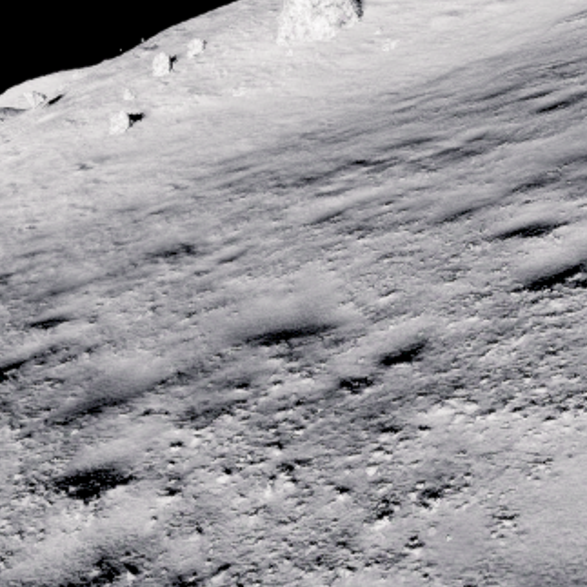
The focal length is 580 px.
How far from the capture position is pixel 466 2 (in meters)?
19.1

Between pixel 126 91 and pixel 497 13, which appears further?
pixel 126 91

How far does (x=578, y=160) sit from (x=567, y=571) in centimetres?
544

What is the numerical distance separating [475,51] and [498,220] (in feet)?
38.4

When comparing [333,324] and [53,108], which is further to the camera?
[53,108]

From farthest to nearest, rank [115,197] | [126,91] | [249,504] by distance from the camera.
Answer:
[126,91] → [115,197] → [249,504]

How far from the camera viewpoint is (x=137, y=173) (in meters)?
14.6

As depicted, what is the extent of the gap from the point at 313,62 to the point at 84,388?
15382 millimetres

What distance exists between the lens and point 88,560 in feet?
11.3

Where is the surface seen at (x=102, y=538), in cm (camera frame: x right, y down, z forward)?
(-112, 148, 357)

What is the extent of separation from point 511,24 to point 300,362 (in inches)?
602

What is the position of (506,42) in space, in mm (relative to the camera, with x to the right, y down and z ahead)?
(5557, -6399, 15399)

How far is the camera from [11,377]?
6694 millimetres

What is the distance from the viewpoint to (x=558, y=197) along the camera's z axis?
18.5 ft

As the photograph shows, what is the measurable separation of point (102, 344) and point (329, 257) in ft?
8.48

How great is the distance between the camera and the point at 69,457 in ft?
15.1

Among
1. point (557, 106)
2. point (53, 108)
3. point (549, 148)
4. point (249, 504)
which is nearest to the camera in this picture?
point (249, 504)

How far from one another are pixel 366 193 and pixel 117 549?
19.8ft

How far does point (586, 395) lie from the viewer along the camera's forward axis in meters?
2.92

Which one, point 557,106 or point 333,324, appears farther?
point 557,106

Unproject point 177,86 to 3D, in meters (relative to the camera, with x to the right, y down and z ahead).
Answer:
(-3.35, -6.22, 20.36)

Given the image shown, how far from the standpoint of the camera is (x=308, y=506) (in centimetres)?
310

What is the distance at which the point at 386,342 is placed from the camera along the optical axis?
4.41 meters
